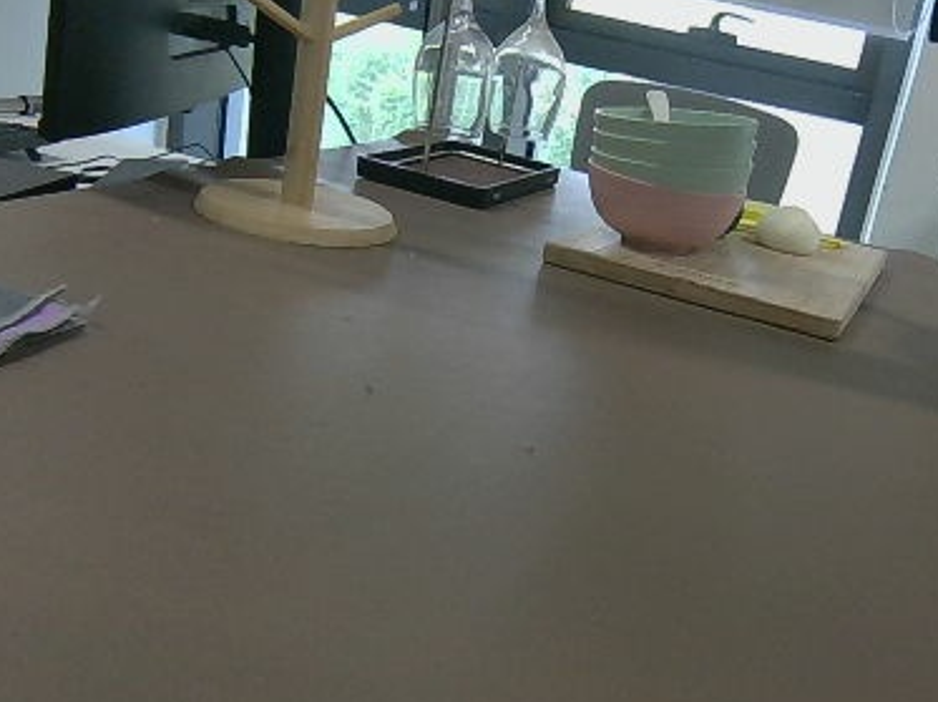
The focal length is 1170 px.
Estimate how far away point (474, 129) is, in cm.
118.1
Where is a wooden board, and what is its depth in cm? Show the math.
Position in the image: (811, 295)
Opposite edges: (585, 272), (866, 292)
Apparent size = √((866 − 585)² + (292 − 272)²) = 282 px
True size ≈ 23.6 cm
Depth = focal length × true size / apparent size = 1170 × 23.6 / 282 = 97.9 cm
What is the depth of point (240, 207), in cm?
83.9
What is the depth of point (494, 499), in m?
0.507
